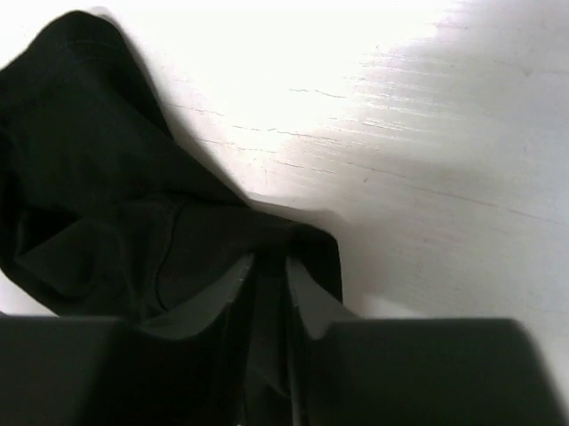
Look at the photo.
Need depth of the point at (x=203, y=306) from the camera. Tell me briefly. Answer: Somewhere near 8.7 cm.
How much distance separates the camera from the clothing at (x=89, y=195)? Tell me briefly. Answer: Depth: 21.1 cm.
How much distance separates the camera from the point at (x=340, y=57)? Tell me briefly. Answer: Around 11.5 cm.
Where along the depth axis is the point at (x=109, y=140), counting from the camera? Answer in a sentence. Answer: The camera is 17.5 cm from the point at (x=109, y=140).
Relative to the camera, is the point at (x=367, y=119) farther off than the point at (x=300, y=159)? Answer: No.
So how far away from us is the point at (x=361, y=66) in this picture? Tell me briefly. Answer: 11.3 cm, roughly.
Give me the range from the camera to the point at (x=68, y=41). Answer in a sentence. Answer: The point at (x=68, y=41) sits about 14.9 cm away.
